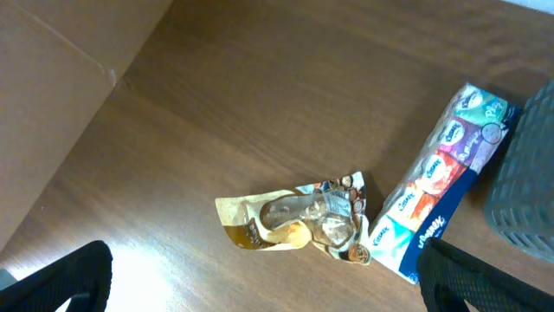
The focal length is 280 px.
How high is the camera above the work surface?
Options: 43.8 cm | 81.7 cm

43.8 cm

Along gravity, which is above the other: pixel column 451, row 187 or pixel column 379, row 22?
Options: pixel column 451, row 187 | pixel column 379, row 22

pixel column 451, row 187

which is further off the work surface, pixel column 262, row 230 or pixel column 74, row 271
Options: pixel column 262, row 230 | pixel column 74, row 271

pixel column 74, row 271

